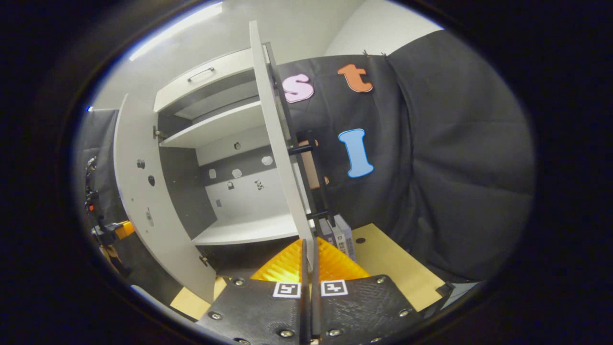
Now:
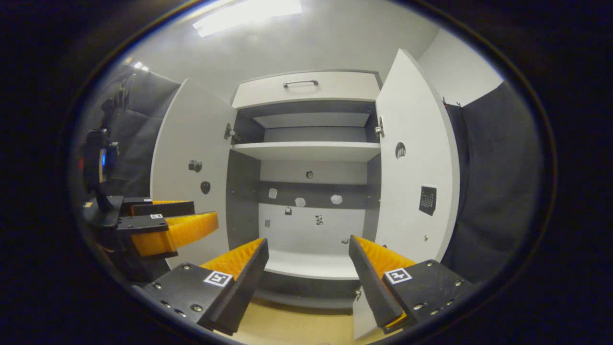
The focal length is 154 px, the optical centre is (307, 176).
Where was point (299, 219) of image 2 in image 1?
[242, 189]
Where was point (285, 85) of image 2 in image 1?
[189, 79]
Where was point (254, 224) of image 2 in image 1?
[207, 208]
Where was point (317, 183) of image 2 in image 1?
[246, 151]
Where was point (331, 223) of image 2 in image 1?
[270, 184]
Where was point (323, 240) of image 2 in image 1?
[269, 204]
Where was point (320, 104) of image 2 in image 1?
[218, 84]
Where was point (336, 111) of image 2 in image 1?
[236, 85]
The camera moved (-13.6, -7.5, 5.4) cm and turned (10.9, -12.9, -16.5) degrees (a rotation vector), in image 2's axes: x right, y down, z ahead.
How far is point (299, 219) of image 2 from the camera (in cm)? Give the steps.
Match in image 1: (242, 189)
Lens distortion: too large to triangulate
Depth ≈ 61.8 cm
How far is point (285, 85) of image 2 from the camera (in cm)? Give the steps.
Match in image 1: (189, 79)
Lens distortion: too large to triangulate
Depth ≈ 39.1 cm
